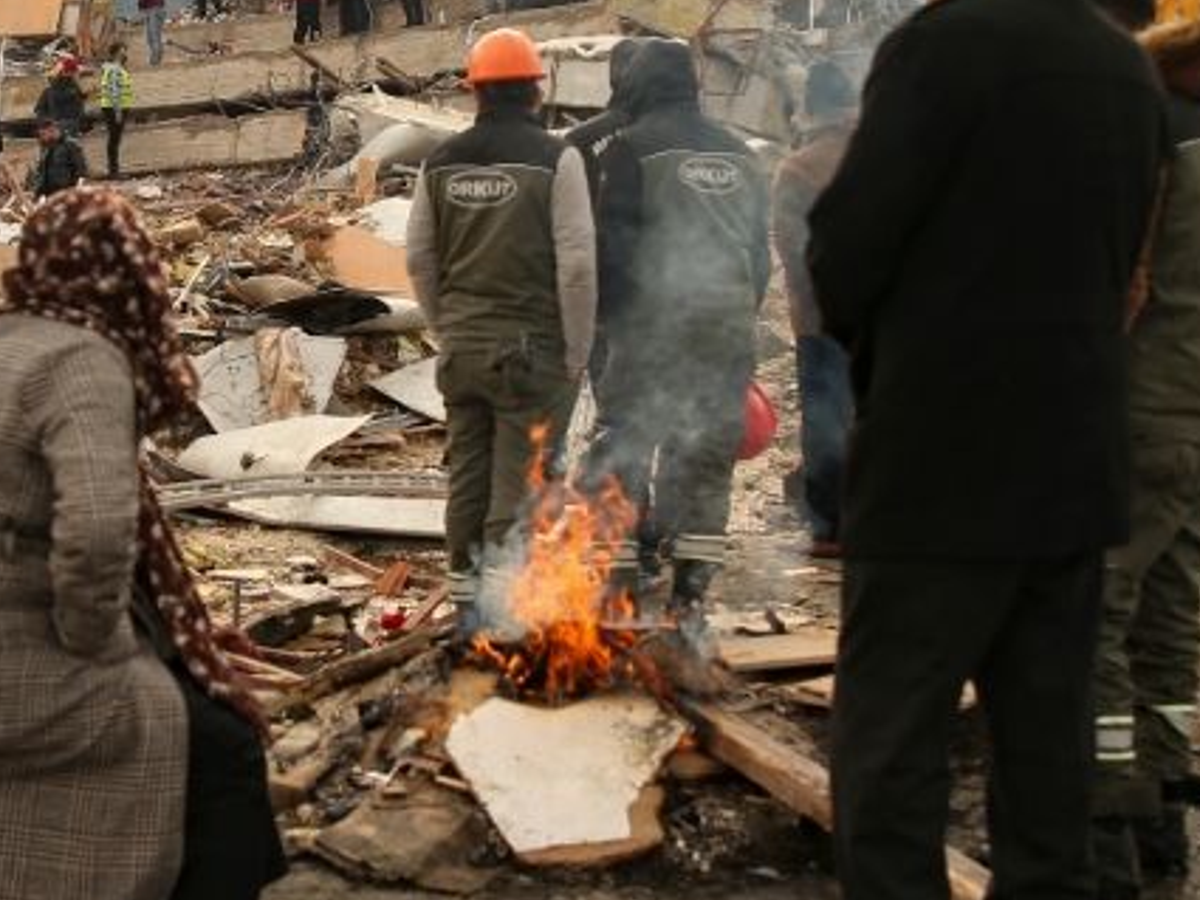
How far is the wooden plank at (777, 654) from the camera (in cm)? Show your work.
Opposite edges: (720, 659), (837, 646)
Real span ≈ 36.1 cm
Span in pixels = √((837 − 720)² + (659 − 646)²) = 118 px
Focal length ≈ 1670 px
Depth = focal length × real span / span in pixels = 1670 × 36.1 / 118 = 510.9 cm
